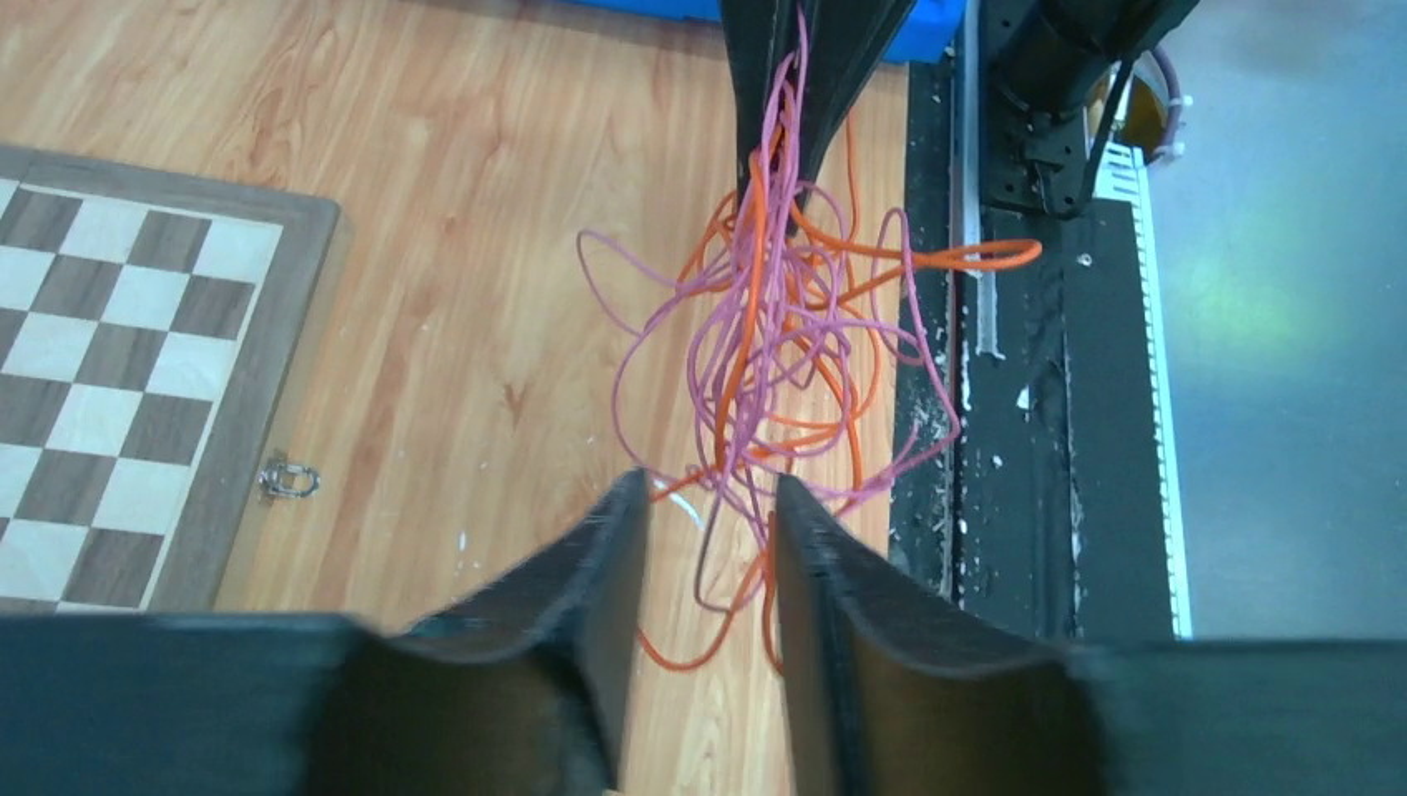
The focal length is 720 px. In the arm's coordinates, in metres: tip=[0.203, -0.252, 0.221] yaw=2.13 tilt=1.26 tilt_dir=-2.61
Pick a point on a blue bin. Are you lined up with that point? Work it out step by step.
Blue bin: at (921, 50)
Where the gripper would land if lowered straight down: (671, 596)
Gap right in the picture ≈ 0.148 m
Gap up in the picture ≈ 0.335 m
Picture right, in the arm's axes = (cos(yaw), sin(yaw)) = (cos(2.13), sin(2.13)) = (-0.531, 0.848)
Picture up, in the arm's axes = (-sin(yaw), cos(yaw)) = (-0.848, -0.531)
Move = gap right · picture right + gap up · picture up = 0.148 · (-0.531, 0.848) + 0.335 · (-0.848, -0.531) = (-0.363, -0.052) m
Goal = tip + move = (0.203, -0.252) + (-0.363, -0.052) = (-0.160, -0.304) m
Distance to move = √((-0.363)² + (-0.052)²) = 0.367 m
Lined up (within 0.02 m)? 0.367 ≥ 0.02, so no
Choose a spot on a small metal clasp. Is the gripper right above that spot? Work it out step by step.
Small metal clasp: at (291, 480)
Where the gripper would land if lowered straight down: (671, 596)
Gap right in the picture ≈ -0.183 m
Gap up in the picture ≈ 0.049 m
Picture right, in the arm's axes = (cos(yaw), sin(yaw)) = (cos(2.13), sin(2.13)) = (-0.531, 0.848)
Picture up, in the arm's axes = (-sin(yaw), cos(yaw)) = (-0.848, -0.531)
Move = gap right · picture right + gap up · picture up = -0.183 · (-0.531, 0.848) + 0.049 · (-0.848, -0.531) = (0.056, -0.181) m
Goal = tip + move = (0.203, -0.252) + (0.056, -0.181) = (0.259, -0.433) m
Distance to move = √(0.056² + (-0.181)²) = 0.189 m
Lined up (within 0.02 m)? 0.189 ≥ 0.02, so no
